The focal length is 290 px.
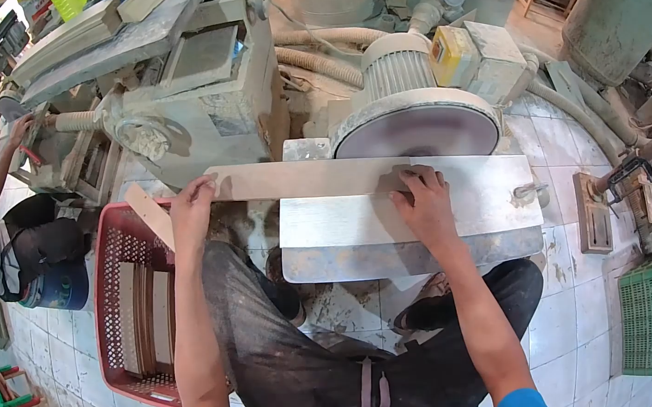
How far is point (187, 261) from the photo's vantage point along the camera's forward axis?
0.36 metres

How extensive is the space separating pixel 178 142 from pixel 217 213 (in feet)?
1.44

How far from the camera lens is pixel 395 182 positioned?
470 millimetres

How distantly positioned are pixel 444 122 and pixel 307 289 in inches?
28.91

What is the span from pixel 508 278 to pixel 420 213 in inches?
9.58

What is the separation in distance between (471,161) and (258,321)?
1.609 feet

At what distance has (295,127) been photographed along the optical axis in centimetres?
112.8

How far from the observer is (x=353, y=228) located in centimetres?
45.9

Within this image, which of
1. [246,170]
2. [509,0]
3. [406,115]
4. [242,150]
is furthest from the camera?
[509,0]

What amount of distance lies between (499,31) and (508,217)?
0.35 meters

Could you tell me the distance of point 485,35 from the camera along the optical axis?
0.36 m

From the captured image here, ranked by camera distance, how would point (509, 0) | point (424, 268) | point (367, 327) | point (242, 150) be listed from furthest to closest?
point (509, 0)
point (367, 327)
point (242, 150)
point (424, 268)

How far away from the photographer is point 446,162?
50.0cm

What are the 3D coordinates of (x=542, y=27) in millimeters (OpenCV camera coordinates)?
(1717, -1387, 1442)

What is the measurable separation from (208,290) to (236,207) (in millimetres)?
631

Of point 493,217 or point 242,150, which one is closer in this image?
point 493,217

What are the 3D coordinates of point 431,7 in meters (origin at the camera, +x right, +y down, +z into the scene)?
(0.454, -0.865, 0.972)

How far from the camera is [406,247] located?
451 millimetres

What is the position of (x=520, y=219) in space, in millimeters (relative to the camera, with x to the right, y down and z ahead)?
(363, 37, 443)

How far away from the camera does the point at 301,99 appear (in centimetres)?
118.8

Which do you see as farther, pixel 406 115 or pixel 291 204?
pixel 291 204

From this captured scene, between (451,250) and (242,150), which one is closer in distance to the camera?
(451,250)

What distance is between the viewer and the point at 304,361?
437 mm
